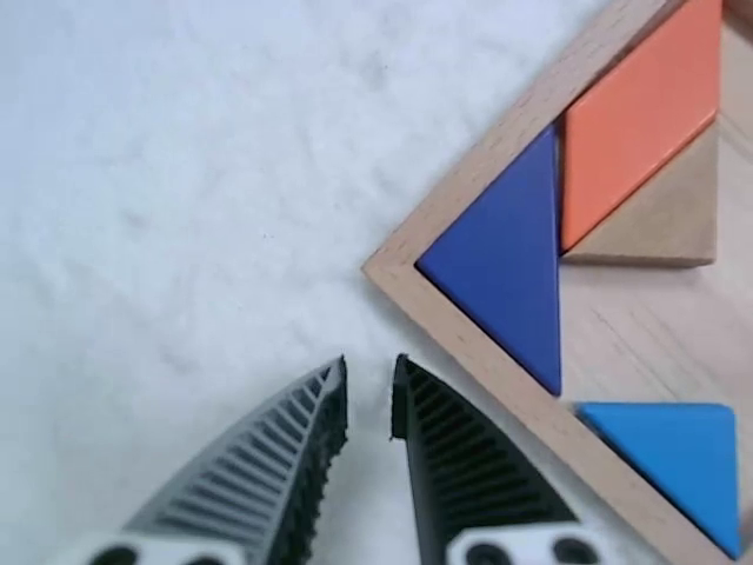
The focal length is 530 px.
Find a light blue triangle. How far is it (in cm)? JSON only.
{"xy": [677, 452], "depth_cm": 12.3}
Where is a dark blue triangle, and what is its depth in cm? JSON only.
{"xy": [505, 258], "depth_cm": 12.9}
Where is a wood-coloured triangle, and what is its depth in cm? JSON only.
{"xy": [659, 225], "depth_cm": 12.4}
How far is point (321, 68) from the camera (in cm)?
14.6
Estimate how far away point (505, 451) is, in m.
0.093
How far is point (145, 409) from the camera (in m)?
0.148
